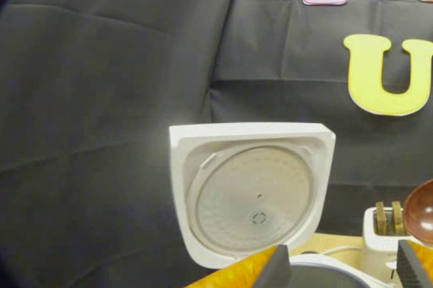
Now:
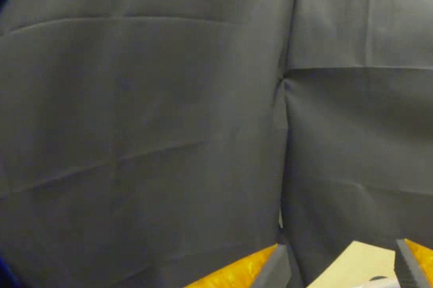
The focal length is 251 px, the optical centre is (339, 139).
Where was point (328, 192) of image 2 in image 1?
hidden
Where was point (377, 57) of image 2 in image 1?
[290, 72]
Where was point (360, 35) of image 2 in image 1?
[278, 53]
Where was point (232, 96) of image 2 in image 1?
[170, 100]
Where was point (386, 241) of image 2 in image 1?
hidden
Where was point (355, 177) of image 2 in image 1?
hidden
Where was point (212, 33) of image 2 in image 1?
[160, 42]
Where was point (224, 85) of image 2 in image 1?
[165, 90]
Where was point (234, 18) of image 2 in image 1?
[178, 31]
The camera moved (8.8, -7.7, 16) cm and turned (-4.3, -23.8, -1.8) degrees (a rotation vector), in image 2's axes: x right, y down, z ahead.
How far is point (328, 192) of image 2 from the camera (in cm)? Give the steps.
Match in image 1: hidden, so can't triangulate
Estimated depth: about 88.9 cm
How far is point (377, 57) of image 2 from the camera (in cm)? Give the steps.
Match in image 1: (290, 72)
Lens distortion: too large to triangulate
Estimated depth: about 73.0 cm
